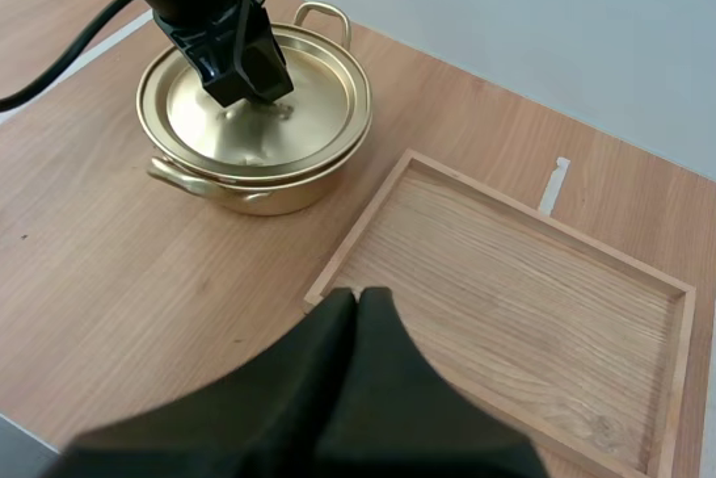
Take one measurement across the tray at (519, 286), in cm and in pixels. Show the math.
Actual size ≈ 25.9 cm
Edge pixels: (342, 243), (680, 409)
Size in the image = √((680 - 342)² + (409 - 243)²) = 377 px
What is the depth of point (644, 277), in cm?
40.3
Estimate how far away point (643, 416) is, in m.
0.347
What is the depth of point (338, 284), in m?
0.372
